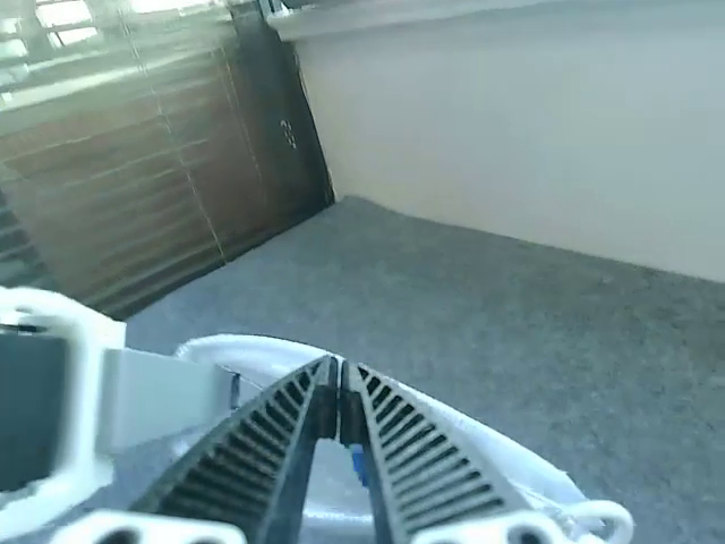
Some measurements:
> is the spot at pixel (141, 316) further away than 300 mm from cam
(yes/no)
yes
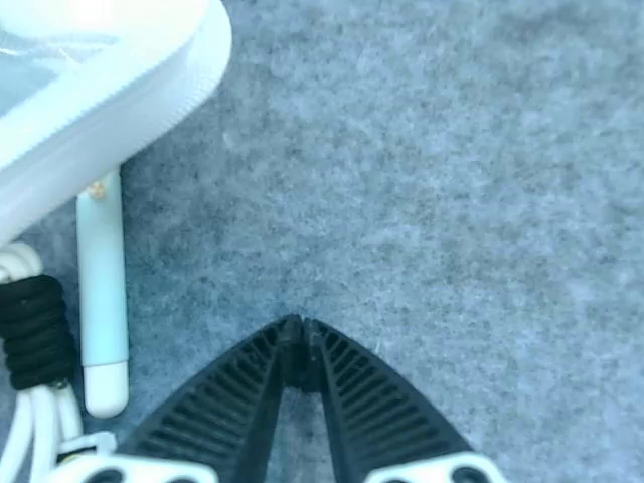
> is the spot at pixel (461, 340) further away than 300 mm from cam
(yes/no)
no
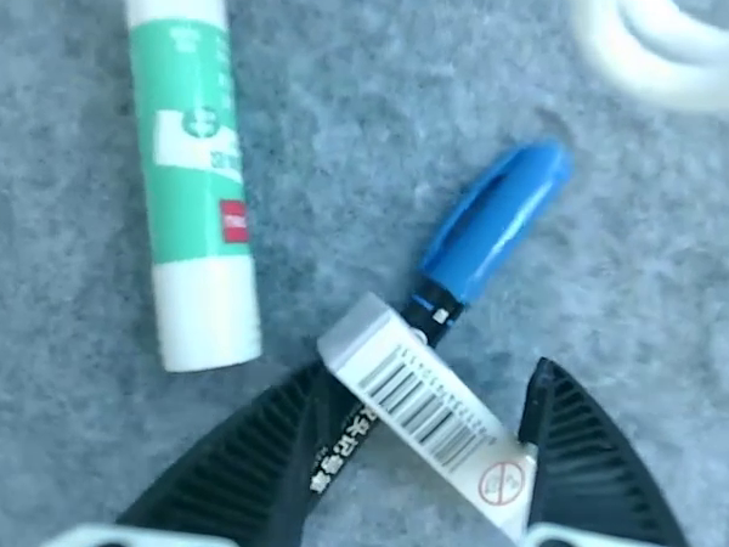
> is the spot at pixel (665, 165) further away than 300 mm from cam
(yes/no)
no
